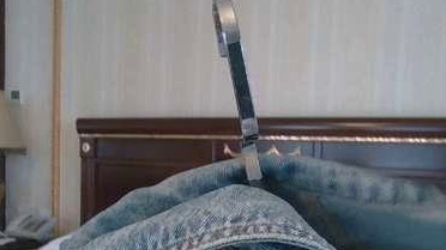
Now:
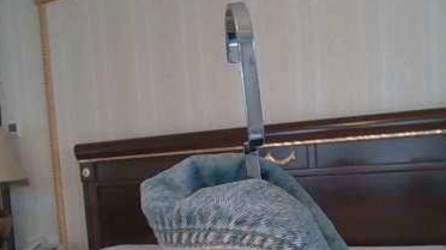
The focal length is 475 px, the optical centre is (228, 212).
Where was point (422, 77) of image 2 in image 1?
[437, 84]
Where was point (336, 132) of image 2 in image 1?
[344, 131]
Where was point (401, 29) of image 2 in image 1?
[420, 34]
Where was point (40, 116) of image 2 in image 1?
[44, 86]
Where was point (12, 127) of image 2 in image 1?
[15, 94]
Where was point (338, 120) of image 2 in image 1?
[348, 119]
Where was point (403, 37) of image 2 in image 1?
[422, 43]
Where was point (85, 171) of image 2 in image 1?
[85, 146]
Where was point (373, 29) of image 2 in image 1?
[393, 31]
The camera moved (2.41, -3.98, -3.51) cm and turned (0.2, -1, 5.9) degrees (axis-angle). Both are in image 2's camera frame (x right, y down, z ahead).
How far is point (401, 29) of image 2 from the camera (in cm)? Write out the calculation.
In image 1: (420, 34)
Lens distortion: small
Without the rotation = (420, 34) rotated by (-0.2, 1, -5.9) degrees = (410, 15)
Parallax in y = 15 - 29 = -14 px
Pixels from centre = 15 - 212 = -197 px
Depth = (focal length * move down - pixels from centre * move ahead) / parallax = (475 * (-3.98) - (-197) * (-3.51)) / (-14) = (-1890.5 - 691.47) / (-14) = -2581.97 / (-14) = 184.4 cm
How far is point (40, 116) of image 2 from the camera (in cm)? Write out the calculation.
In image 1: (44, 86)
Lens distortion: small
Without the rotation = (44, 86) rotated by (-0.2, 1, -5.9) degrees = (42, 108)
Parallax in y = 108 - 116 = -8 px, too small to triangulate
Estimated depth ~ 257.0 cm
